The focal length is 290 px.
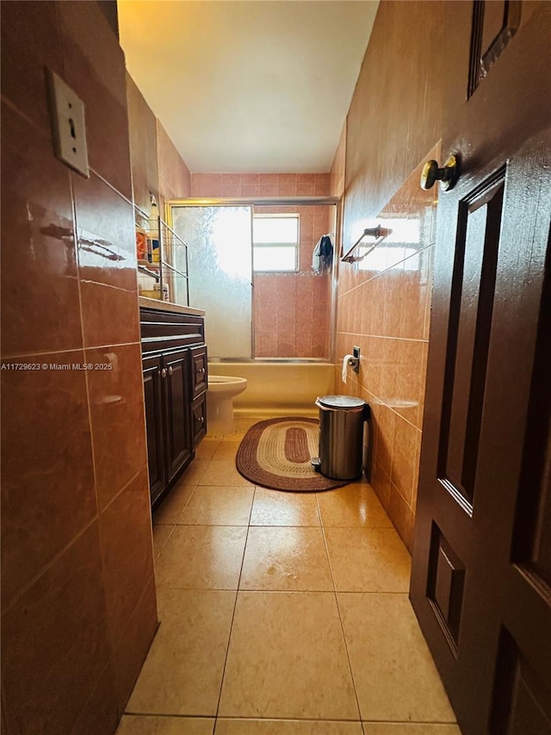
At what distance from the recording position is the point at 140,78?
210 cm

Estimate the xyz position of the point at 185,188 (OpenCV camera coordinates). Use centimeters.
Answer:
(-100, -199, 327)

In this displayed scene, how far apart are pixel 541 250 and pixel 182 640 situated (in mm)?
1266

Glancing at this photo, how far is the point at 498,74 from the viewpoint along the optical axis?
0.56 metres

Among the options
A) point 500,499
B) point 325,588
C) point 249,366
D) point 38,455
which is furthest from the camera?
point 249,366

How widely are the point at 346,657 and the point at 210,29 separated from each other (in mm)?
3018

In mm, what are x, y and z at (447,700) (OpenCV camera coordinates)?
(426, 825, 731)

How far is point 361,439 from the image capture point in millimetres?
1741

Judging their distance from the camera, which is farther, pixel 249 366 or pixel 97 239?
pixel 249 366

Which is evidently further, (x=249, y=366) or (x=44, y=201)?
(x=249, y=366)

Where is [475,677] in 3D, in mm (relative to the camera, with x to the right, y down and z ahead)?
(412, 638, 606)

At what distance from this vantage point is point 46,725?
1.51 ft

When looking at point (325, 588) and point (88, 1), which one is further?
point (325, 588)

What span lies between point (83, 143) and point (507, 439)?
92 cm

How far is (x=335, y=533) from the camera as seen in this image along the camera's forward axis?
4.33 ft

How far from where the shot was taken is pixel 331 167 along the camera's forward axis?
3.28 meters

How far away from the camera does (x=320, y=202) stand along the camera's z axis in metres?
2.87

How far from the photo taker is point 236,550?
122 cm

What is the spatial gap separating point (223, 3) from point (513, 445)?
2.48m

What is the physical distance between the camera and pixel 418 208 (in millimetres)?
1118

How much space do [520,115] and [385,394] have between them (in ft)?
3.68

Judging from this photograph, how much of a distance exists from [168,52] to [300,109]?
1020 mm

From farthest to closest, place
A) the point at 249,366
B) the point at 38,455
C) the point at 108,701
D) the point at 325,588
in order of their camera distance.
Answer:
the point at 249,366
the point at 325,588
the point at 108,701
the point at 38,455
